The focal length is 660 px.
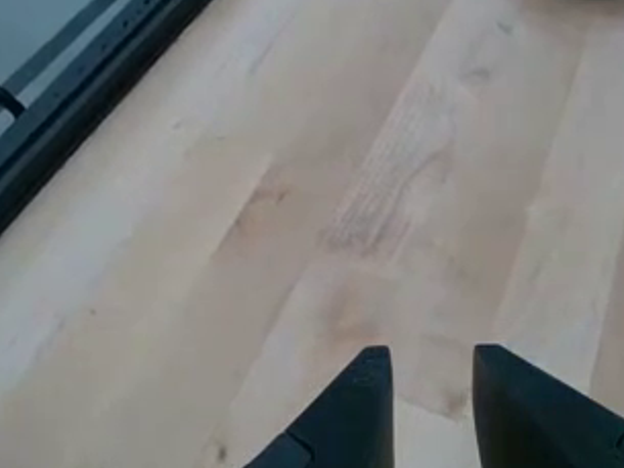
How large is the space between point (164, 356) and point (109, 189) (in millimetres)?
113

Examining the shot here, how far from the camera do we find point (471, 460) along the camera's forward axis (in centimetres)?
25.5

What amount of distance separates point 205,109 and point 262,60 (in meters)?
0.054

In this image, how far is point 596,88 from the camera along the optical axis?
14.92 inches

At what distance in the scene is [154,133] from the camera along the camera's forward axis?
0.393 metres

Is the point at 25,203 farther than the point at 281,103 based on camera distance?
No

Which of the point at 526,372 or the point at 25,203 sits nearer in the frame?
the point at 526,372

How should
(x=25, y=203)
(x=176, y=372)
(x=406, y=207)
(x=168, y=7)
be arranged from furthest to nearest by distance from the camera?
(x=168, y=7), (x=25, y=203), (x=406, y=207), (x=176, y=372)

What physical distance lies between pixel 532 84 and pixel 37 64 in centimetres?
174.3

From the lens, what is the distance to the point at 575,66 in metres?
0.393

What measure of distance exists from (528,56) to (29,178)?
0.299 m

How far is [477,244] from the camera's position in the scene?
32.0 cm

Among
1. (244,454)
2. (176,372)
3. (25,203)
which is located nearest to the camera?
(244,454)

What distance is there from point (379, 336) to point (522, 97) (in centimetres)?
17.8

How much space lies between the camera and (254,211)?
1.141ft

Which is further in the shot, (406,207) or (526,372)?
(406,207)

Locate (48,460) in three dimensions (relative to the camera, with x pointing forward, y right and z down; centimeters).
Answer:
(27.7, -10.7, 9.3)

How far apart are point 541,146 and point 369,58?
12.4cm

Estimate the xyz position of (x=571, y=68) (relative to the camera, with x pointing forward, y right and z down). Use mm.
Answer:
(393, 158, -101)

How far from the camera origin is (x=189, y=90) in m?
0.413

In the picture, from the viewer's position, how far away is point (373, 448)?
0.230 feet

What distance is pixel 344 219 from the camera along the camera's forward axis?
338mm

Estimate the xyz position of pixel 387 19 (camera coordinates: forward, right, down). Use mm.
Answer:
(439, 51, -142)
